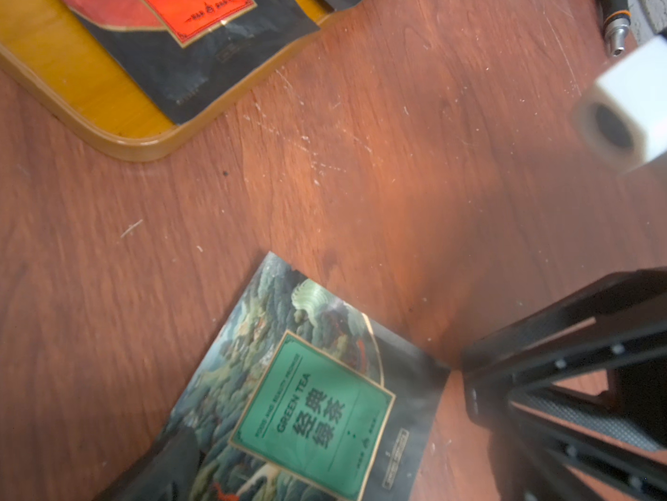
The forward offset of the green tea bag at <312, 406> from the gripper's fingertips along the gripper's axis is 2.1 centimeters.
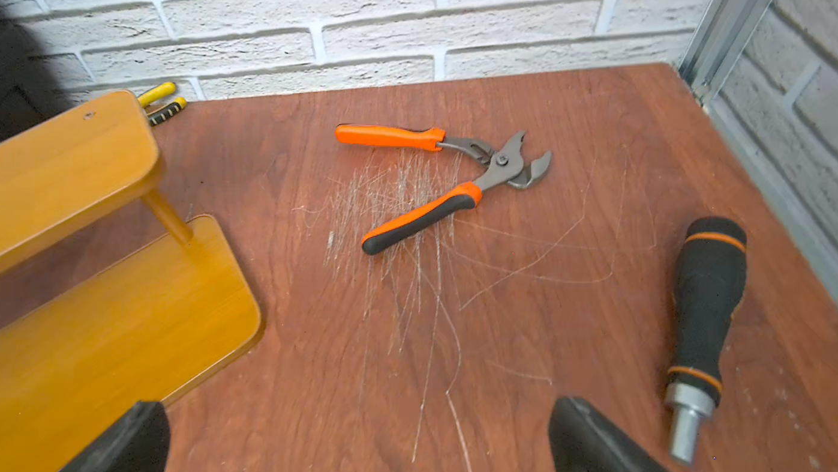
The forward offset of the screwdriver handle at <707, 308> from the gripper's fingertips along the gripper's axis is 13.2 centimeters.
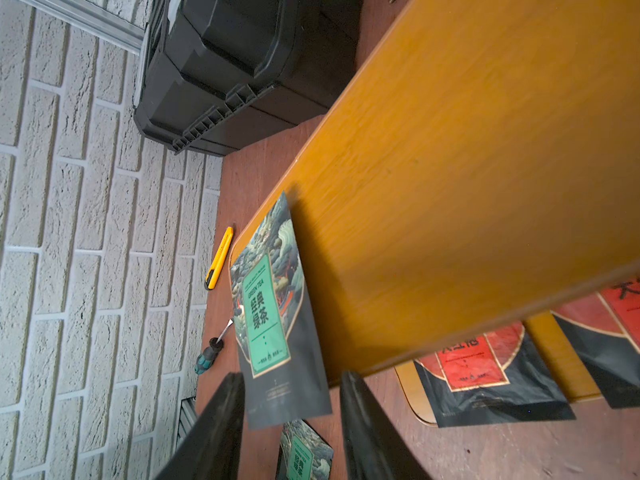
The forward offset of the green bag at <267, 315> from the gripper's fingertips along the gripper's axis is 3.6 centimeters.
